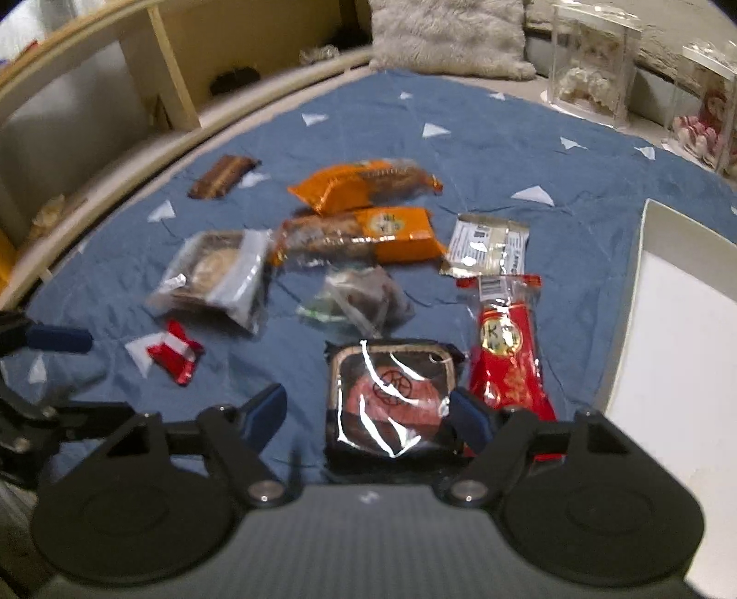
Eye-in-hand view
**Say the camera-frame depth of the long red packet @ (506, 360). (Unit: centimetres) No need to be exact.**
Maybe 17 centimetres.

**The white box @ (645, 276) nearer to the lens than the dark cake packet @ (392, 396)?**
Nope.

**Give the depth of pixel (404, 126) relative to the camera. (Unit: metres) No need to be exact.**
Pixel (404, 126) sits about 0.40 metres away.

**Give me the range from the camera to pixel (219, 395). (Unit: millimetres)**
The depth is 202 millimetres.

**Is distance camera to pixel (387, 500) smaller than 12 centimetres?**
Yep.

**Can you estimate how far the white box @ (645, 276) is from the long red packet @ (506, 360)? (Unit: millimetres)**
Just about 178 millimetres.

